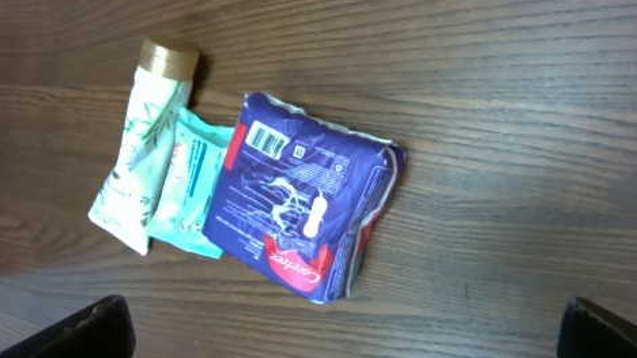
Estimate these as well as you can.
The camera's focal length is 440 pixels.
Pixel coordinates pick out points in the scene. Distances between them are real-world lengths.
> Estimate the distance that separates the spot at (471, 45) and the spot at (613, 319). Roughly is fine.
28 centimetres
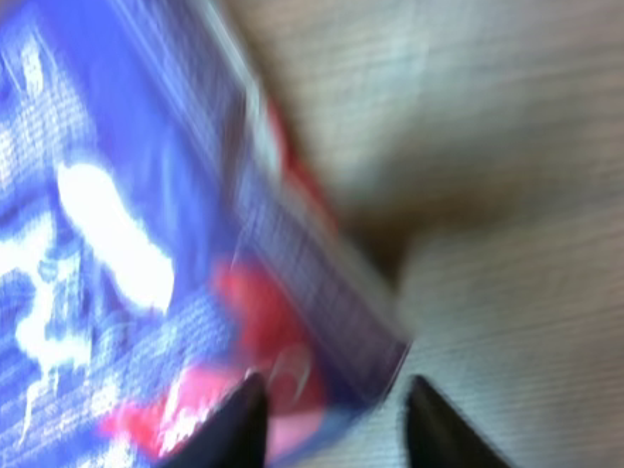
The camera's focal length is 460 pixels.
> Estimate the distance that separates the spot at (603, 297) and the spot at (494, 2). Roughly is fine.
9 centimetres
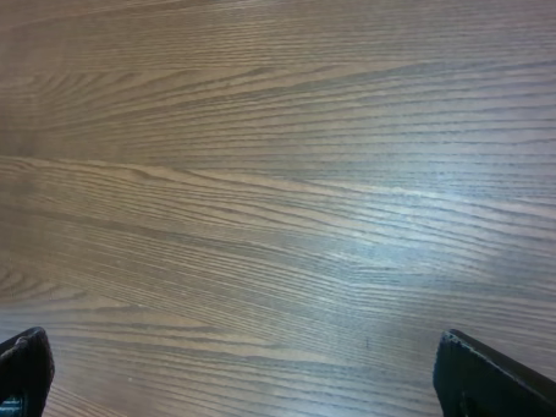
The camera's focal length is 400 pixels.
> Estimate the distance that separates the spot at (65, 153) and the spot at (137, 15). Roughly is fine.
21 centimetres
